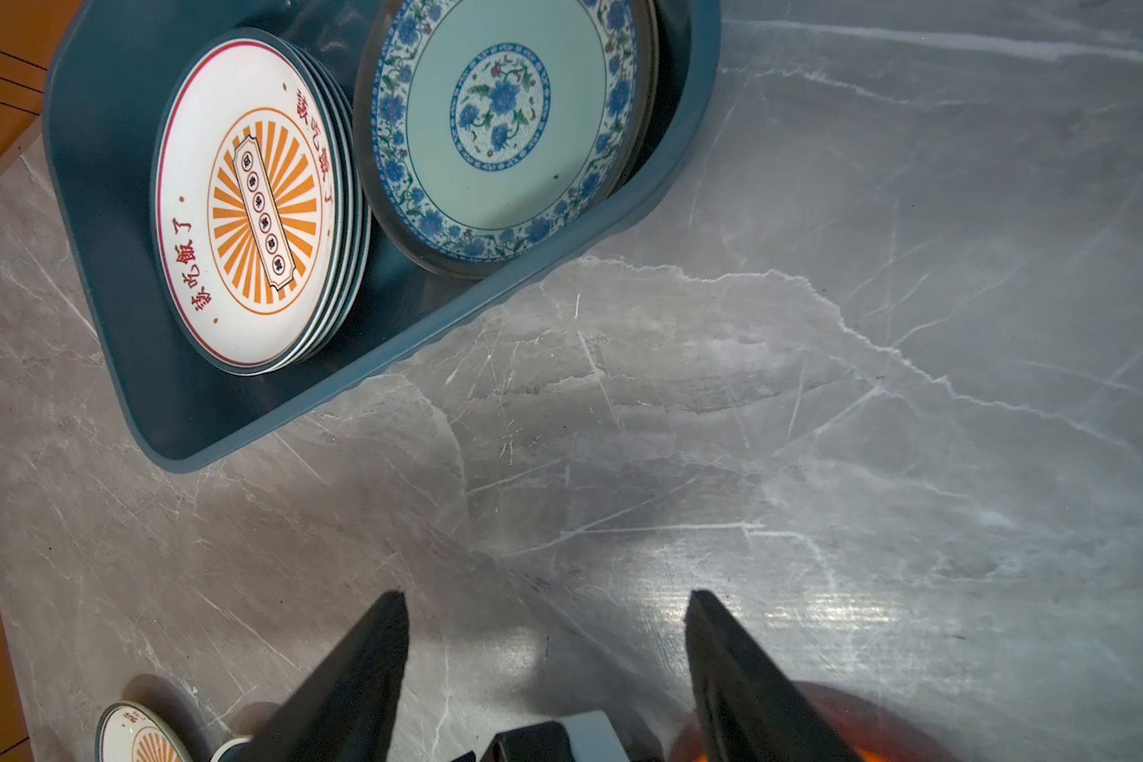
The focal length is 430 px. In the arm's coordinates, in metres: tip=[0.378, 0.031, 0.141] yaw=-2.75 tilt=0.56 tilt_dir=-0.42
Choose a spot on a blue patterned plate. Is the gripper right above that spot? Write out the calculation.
Blue patterned plate: pixel (502, 109)
Going straight down, the gripper lands at: (643, 458)
Gap right in the picture ≈ -0.064 m
Gap up in the picture ≈ 0.157 m
Picture right, in the arm's axes = (cos(yaw), sin(yaw)) = (cos(-2.75), sin(-2.75)) = (-0.924, -0.382)
Picture up, in the arm's axes = (-sin(yaw), cos(yaw)) = (0.382, -0.924)
Move = gap right * picture right + gap up * picture up = -0.064 * (-0.924, -0.382) + 0.157 * (0.382, -0.924) = (0.119, -0.121) m
Goal = tip + move = (0.378, 0.031) + (0.119, -0.121) = (0.497, -0.090) m
Length of the move = sqrt(0.119^2 + (-0.121)^2) = 0.170 m
Lined up (within 0.02 m)? 0.170 >= 0.02, so no
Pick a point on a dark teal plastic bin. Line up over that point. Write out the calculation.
Dark teal plastic bin: pixel (197, 411)
Going straight down, the gripper lands at: (643, 458)
Gap right in the picture ≈ -0.275 m
Gap up in the picture ≈ 0.014 m
Picture right, in the arm's axes = (cos(yaw), sin(yaw)) = (cos(-2.75), sin(-2.75)) = (-0.924, -0.382)
Picture up, in the arm's axes = (-sin(yaw), cos(yaw)) = (0.382, -0.924)
Move = gap right * picture right + gap up * picture up = -0.275 * (-0.924, -0.382) + 0.014 * (0.382, -0.924) = (0.259, 0.092) m
Goal = tip + move = (0.378, 0.031) + (0.259, 0.092) = (0.637, 0.123) m
Length of the move = sqrt(0.259^2 + 0.092^2) = 0.275 m
Already lined up (within 0.02 m)? 0.275 >= 0.02, so no
